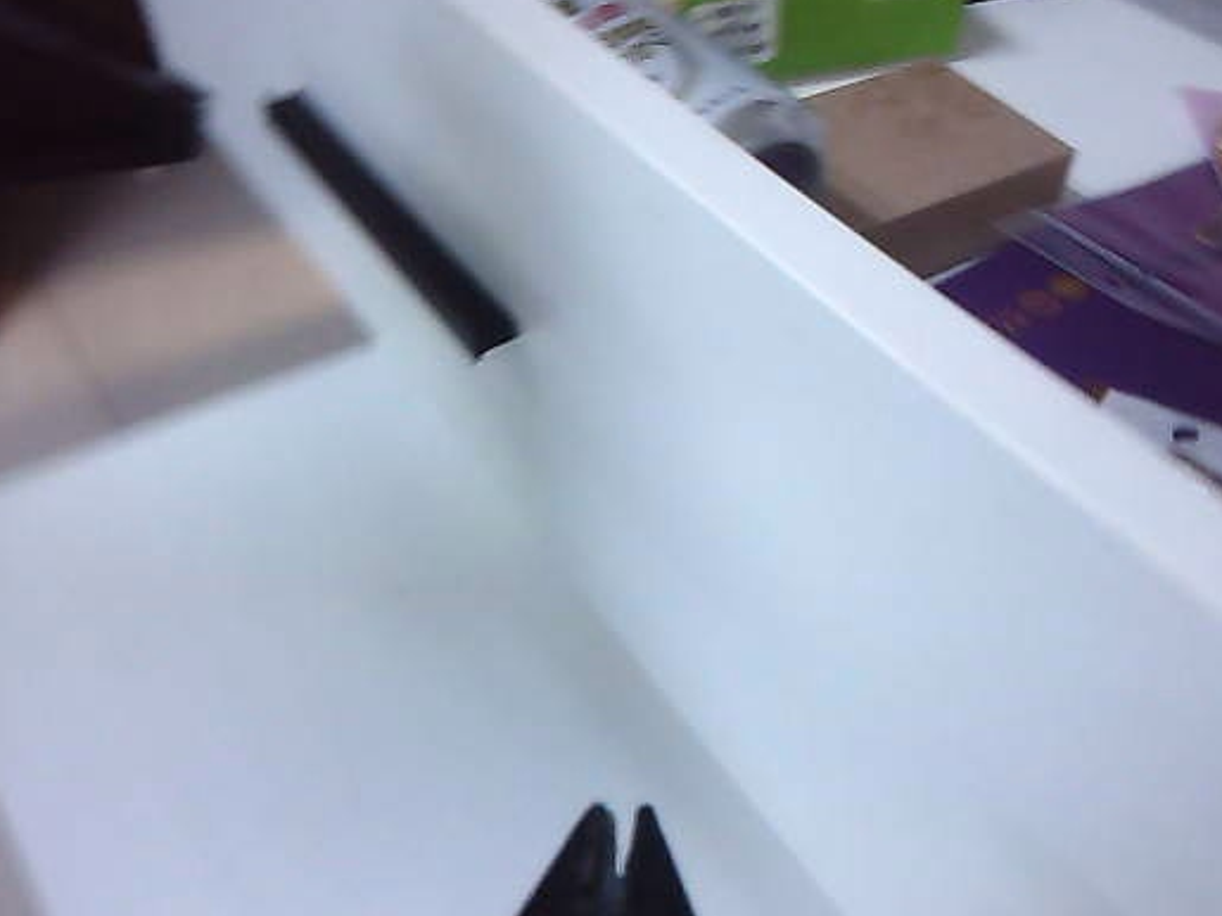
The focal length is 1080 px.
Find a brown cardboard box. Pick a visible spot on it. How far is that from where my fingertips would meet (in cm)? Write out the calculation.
Where the fingertips would meet: pixel (615, 820), depth ≈ 9.6 cm
Brown cardboard box: pixel (931, 160), depth ≈ 39.9 cm
Ahead = object depth - fingertip depth = 39.9 - 9.6 = 30.3 cm
Right of the fingertips ≈ 8.8 cm
Down from the fingertips ≈ -12.6 cm
Total distance = √(ahead² + right² + down²) = √(30.3² + 8.8² + (-12.6)²) = 34.0 cm
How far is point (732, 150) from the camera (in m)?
0.216
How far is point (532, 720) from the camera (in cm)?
45.1
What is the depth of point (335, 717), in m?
0.445
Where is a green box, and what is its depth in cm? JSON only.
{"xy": [815, 1], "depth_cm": 46.7}
